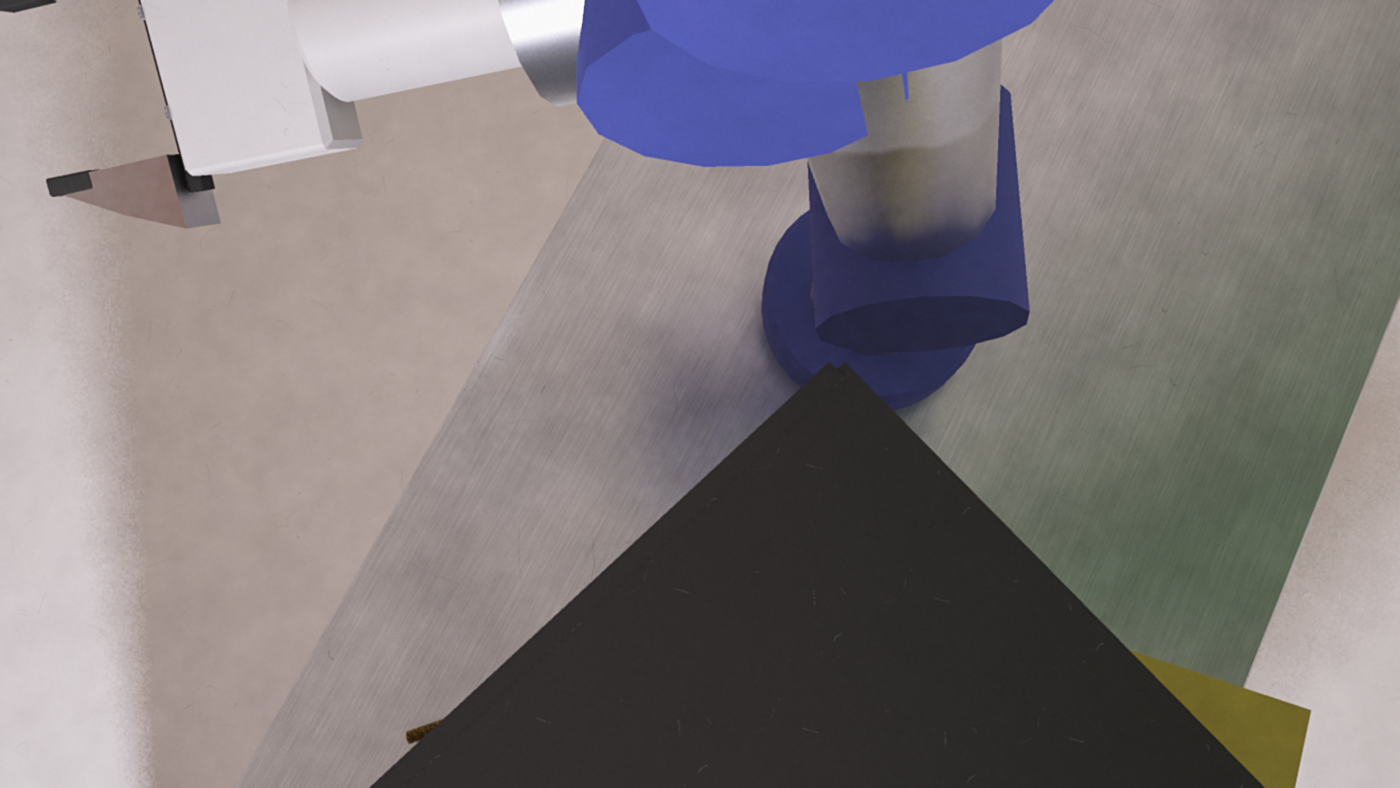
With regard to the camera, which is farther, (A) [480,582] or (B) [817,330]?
(A) [480,582]

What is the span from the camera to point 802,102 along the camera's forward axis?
0.353 meters

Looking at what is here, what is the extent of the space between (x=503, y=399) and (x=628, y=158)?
0.177 m

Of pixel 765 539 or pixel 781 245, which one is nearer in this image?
pixel 765 539

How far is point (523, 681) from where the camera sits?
12.42 inches

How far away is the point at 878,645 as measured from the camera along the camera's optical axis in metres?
0.318

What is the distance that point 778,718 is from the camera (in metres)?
0.313

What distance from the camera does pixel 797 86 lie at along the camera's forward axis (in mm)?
343

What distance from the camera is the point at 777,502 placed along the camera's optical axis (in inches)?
12.83

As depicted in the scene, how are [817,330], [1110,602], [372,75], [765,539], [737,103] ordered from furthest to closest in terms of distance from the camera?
[1110,602], [817,330], [372,75], [737,103], [765,539]

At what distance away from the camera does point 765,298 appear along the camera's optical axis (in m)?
0.686

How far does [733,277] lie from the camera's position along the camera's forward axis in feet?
2.369

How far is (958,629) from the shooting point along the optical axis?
31.9 cm

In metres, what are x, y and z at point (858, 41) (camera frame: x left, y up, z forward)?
(-0.040, 0.088, 0.284)

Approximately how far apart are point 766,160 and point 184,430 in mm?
1122

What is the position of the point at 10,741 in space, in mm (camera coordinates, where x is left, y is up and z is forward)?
(758, -382, 1248)

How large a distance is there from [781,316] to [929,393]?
0.332 ft

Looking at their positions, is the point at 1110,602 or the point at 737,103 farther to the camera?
the point at 1110,602

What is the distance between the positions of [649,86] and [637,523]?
38.9cm

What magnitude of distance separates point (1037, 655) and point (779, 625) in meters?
0.072

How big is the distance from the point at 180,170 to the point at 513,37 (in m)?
0.145

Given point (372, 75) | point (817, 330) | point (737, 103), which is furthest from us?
point (817, 330)

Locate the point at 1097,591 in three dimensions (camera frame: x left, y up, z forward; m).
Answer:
(-0.239, -0.119, 0.681)
